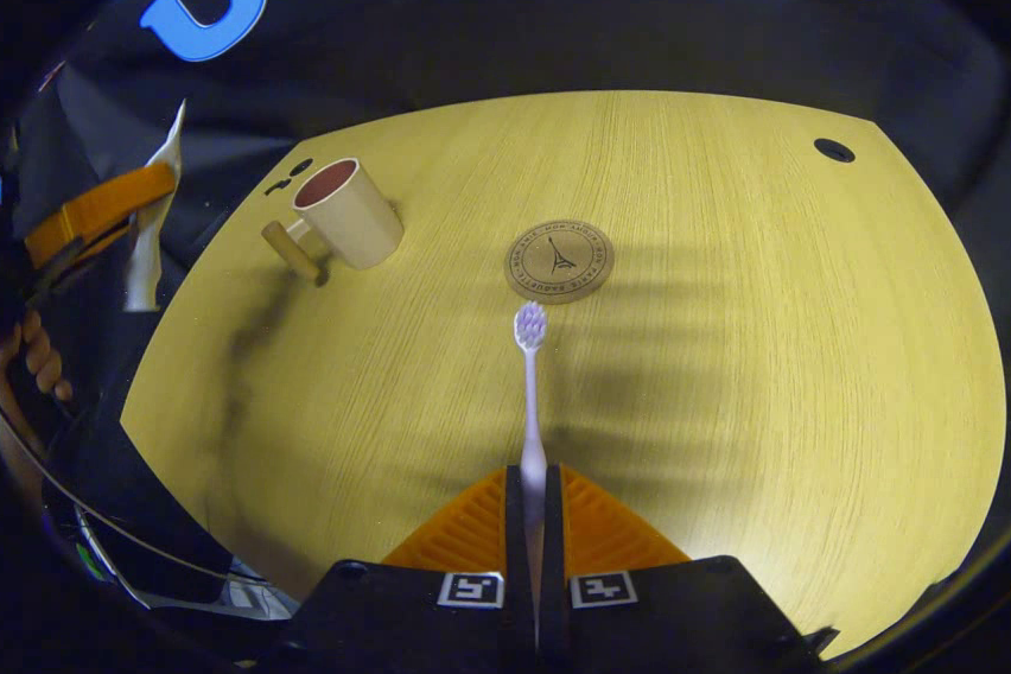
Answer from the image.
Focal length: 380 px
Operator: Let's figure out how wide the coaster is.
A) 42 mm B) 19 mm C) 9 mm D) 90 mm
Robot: D
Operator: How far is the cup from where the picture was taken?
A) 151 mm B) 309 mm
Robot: B
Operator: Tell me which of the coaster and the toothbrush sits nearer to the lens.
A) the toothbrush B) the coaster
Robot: A
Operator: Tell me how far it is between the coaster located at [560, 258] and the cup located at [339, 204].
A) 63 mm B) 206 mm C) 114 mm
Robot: B
